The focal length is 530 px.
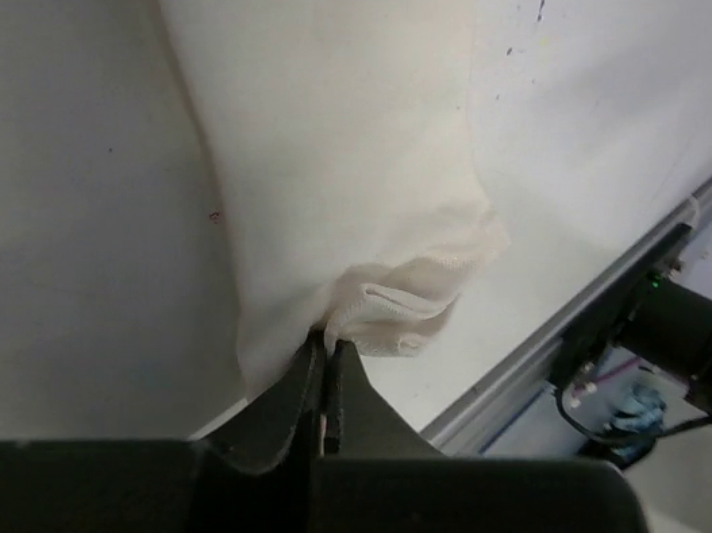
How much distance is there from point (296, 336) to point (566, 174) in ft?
0.508

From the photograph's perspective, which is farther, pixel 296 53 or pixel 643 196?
pixel 643 196

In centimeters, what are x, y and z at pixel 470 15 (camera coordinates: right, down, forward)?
(2.8, -6.1, 13.1)

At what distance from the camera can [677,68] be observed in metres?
0.266

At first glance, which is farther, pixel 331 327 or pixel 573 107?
pixel 573 107

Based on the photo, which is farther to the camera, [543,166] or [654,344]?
[654,344]

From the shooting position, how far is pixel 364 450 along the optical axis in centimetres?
7.4

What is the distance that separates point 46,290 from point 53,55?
0.038 metres

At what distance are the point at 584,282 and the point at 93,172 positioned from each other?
12.37 inches

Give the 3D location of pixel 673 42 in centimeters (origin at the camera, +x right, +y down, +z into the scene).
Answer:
(14.6, -10.3, 24.5)

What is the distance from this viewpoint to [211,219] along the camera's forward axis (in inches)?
4.24

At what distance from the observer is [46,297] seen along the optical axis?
9.0 centimetres

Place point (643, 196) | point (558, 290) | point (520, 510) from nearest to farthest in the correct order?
point (520, 510) < point (558, 290) < point (643, 196)

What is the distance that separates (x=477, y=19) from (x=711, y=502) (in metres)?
0.944

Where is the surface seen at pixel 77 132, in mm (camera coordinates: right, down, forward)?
(-43, -21, 82)

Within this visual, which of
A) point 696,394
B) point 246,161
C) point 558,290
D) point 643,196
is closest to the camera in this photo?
point 246,161

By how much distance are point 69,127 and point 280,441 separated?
0.058 meters

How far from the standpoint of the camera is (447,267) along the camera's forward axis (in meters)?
0.167

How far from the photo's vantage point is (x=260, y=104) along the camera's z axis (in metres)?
0.103

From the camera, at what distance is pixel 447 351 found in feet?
0.751

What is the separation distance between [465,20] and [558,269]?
0.603 ft

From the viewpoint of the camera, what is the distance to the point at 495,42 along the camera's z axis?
148 mm

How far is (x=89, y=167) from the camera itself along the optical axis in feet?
0.281
